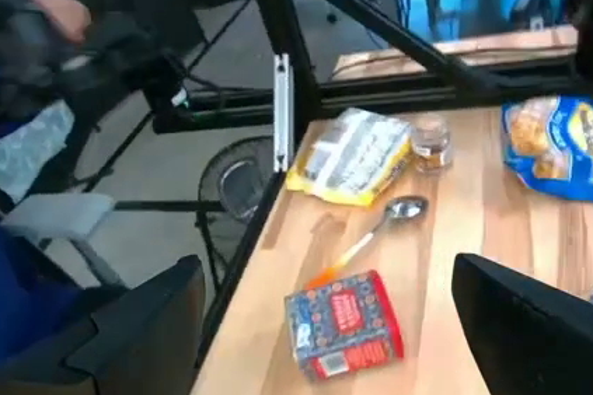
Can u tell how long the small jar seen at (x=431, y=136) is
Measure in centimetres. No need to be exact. approx. 6 cm
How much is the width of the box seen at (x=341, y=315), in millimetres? approx. 81 mm
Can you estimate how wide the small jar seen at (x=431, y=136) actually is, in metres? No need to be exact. approx. 0.04 m
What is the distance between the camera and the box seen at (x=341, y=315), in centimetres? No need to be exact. approx. 36 cm
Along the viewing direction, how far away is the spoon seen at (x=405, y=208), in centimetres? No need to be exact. approx. 47 cm
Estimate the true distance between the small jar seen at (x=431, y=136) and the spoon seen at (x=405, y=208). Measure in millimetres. approx. 81 mm
